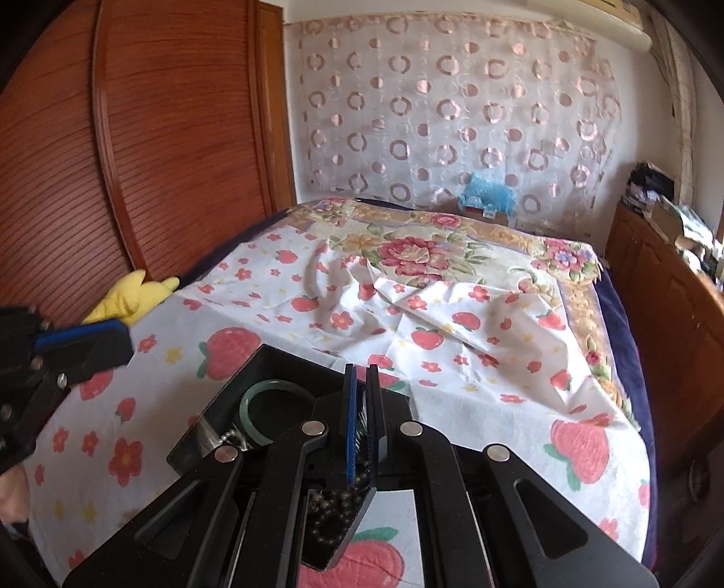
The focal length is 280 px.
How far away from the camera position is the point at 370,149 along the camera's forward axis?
5.835 feet

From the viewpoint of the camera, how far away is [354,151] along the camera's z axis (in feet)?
5.995

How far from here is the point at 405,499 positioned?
0.548ft

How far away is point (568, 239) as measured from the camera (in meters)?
1.504

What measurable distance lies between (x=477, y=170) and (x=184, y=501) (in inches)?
78.86

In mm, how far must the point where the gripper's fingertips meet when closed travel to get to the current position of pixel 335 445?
54

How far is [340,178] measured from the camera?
2.005 m

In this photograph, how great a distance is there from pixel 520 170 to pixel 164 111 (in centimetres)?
192.8

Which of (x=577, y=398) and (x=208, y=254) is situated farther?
(x=208, y=254)

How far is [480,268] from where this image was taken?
904 mm

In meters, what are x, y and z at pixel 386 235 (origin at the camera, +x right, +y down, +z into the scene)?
(0.104, -0.284, 1.116)

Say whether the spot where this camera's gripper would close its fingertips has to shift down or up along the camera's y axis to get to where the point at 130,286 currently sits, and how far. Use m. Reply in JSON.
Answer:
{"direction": "up", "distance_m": 0.080}

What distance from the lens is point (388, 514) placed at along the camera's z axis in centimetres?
15.8

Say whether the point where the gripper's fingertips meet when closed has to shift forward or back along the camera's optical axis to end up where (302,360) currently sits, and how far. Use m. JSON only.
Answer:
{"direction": "forward", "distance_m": 0.075}

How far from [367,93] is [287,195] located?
104.4 centimetres

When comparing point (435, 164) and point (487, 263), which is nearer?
point (487, 263)

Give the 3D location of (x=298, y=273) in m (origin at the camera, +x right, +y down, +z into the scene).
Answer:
(-0.202, -0.102, 0.888)

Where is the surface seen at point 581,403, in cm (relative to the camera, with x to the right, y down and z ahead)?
(38.1, 17.1, 34.7)

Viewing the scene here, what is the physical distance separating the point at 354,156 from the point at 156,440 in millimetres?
2065

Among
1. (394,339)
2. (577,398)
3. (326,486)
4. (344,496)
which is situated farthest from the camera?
(394,339)

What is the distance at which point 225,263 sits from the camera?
0.815 meters

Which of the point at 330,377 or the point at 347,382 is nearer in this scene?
the point at 347,382

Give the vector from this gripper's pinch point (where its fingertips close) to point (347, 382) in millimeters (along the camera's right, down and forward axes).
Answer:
(-6, -6, -24)

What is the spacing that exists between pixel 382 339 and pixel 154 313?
43.5cm

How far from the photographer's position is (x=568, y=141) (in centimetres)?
115.4

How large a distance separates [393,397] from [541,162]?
6.377 ft

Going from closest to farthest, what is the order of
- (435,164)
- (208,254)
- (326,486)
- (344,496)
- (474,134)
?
(326,486) < (344,496) < (208,254) < (474,134) < (435,164)
